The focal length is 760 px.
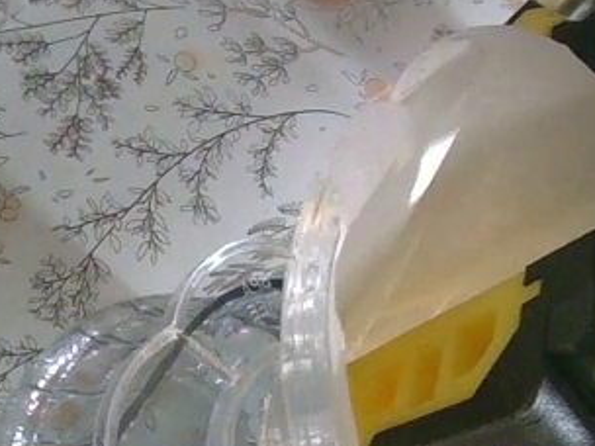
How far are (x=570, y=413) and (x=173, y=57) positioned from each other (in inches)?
9.70

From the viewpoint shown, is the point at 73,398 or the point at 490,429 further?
the point at 73,398

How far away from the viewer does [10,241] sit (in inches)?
9.97

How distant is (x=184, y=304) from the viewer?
276 mm

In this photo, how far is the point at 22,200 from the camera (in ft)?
0.852

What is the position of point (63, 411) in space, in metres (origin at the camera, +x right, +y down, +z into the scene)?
(-0.073, 0.059, 0.242)

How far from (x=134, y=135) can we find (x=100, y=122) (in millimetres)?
13

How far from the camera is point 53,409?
241 mm

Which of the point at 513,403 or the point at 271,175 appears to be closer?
the point at 513,403

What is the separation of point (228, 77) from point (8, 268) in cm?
12.0

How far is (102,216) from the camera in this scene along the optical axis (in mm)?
271

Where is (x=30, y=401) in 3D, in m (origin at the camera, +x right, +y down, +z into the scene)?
(-0.082, 0.055, 0.239)

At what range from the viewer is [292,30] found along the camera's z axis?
345mm

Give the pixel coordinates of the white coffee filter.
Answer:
(492, 161)

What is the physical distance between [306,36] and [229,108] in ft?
0.199

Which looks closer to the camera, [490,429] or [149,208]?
[490,429]

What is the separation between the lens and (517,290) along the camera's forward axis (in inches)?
4.32

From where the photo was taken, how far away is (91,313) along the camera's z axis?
25.7 centimetres
